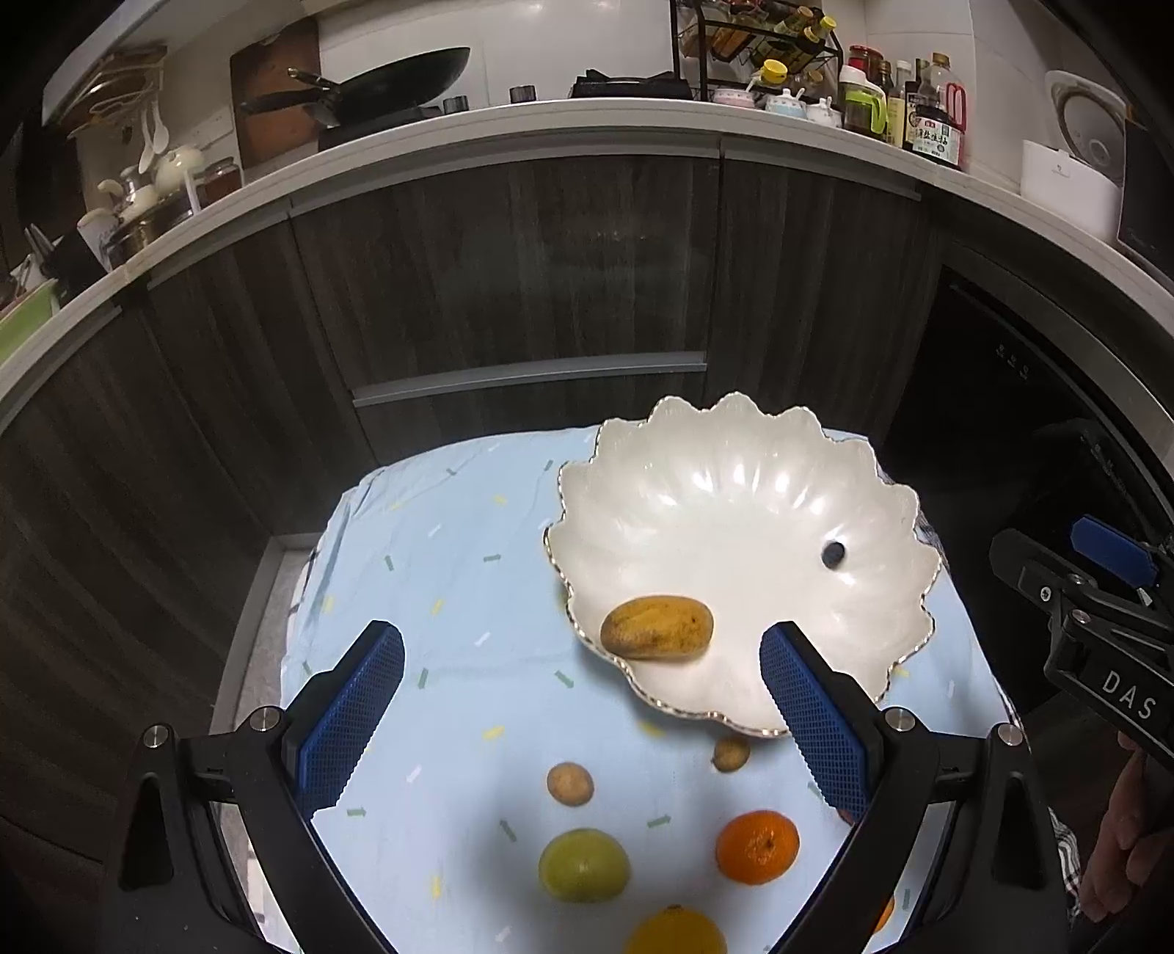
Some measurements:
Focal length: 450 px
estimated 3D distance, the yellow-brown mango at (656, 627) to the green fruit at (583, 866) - 14.3 centimetres
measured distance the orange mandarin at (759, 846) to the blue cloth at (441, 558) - 31.0 centimetres
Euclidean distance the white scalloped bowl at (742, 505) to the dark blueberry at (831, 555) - 9.0 centimetres
